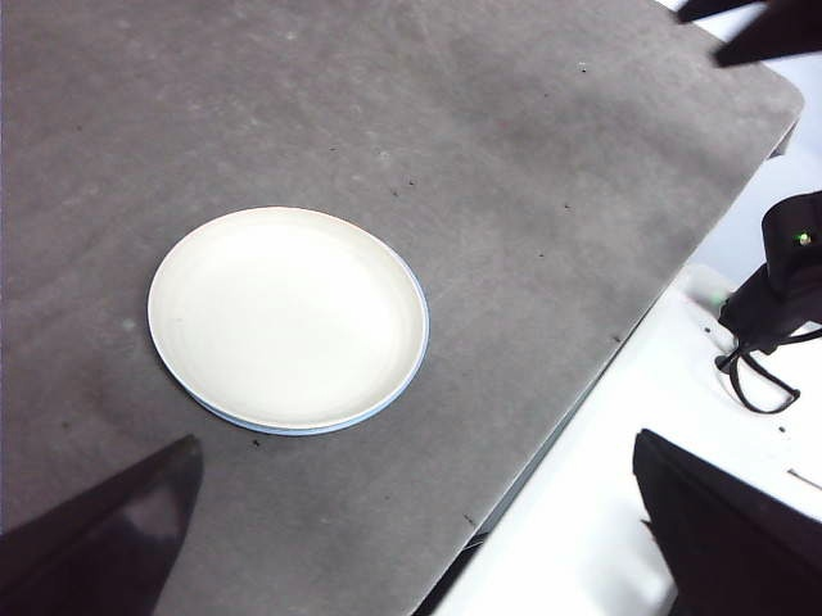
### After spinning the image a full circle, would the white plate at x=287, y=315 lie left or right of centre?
Left

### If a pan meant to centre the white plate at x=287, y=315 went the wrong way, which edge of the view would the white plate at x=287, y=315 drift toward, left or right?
Left

